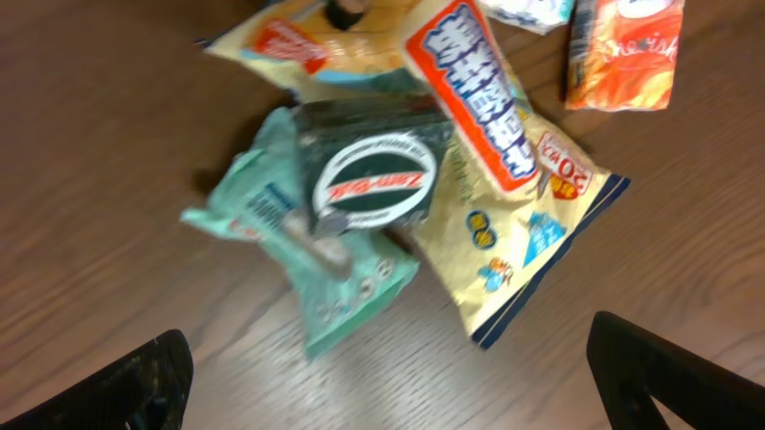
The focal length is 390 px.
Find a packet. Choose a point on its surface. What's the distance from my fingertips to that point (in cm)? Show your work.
Where the fingertips would meet: at (378, 355), depth ~ 9.5 cm
Packet: at (349, 270), depth ~ 21.1 cm
Ahead = object depth - fingertip depth = 21.1 - 9.5 = 11.6 cm
Right of the fingertips ~ -1.6 cm
Down from the fingertips ~ -0.4 cm
Total distance = sqrt(ahead**2 + right**2 + down**2) = sqrt(11.6**2 + (-1.6)**2 + (-0.4)**2) = 11.7 cm
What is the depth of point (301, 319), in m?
0.247
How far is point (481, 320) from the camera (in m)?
0.210
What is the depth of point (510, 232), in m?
0.194
